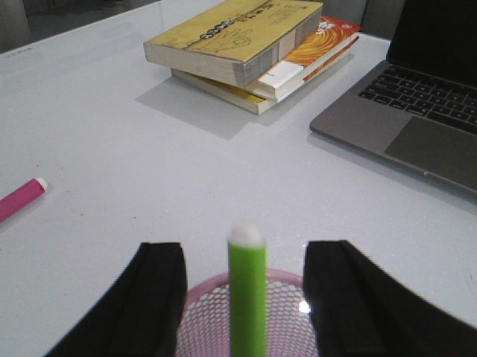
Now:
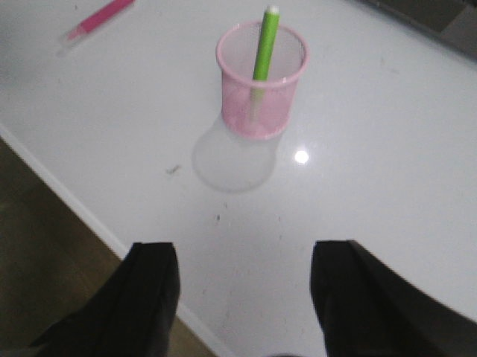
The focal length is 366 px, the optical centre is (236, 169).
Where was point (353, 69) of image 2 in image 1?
hidden
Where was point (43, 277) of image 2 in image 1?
out of view
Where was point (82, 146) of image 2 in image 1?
out of view
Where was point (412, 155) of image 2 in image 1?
out of view
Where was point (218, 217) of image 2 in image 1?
out of view
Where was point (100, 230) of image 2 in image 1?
out of view
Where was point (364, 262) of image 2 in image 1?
on the gripper
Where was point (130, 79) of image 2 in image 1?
out of view
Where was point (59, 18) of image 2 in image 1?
out of view
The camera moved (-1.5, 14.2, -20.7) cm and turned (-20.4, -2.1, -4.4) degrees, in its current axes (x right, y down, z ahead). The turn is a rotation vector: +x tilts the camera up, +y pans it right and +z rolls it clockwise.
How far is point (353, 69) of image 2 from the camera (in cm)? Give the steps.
Match in image 1: hidden, so can't triangulate
Depth ≈ 46.9 cm
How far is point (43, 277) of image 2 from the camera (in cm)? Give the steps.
Match in image 1: out of view, so can't triangulate
Depth ≈ 108.1 cm
